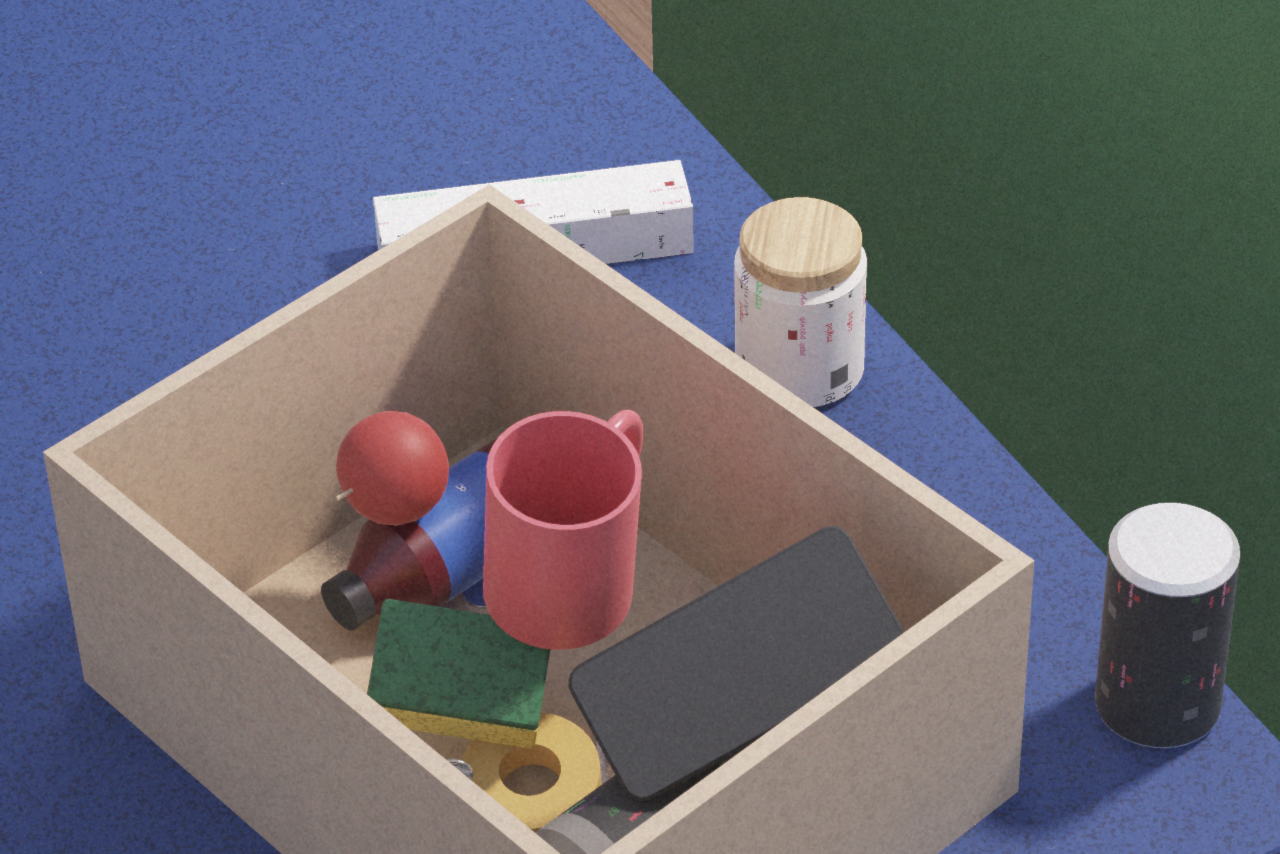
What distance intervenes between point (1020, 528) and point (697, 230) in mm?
312

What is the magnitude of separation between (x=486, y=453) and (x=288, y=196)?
0.328m

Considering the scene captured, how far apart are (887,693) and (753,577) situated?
0.348ft

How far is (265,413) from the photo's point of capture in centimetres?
200.5

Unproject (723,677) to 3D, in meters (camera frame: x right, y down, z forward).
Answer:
(0.041, 0.123, 1.865)

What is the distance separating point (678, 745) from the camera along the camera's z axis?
6.102 feet

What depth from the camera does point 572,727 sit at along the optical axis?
6.416 feet

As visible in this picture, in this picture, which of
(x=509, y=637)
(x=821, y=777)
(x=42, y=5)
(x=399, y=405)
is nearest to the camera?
(x=821, y=777)

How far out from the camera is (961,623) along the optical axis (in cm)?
182.2

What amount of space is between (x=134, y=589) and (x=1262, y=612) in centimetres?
100.0

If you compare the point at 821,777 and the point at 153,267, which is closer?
the point at 821,777

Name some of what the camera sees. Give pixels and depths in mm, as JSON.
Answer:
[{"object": "phone", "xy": [732, 663], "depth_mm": 1866}, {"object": "can", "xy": [1166, 624], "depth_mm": 1909}]

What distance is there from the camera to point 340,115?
7.793 ft

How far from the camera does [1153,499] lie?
2720mm

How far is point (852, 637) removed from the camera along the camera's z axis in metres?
1.862

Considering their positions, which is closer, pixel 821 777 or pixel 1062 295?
pixel 821 777

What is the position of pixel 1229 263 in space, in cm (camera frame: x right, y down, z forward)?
(38.9, -10.8, 250.4)

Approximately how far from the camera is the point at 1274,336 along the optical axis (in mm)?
2486
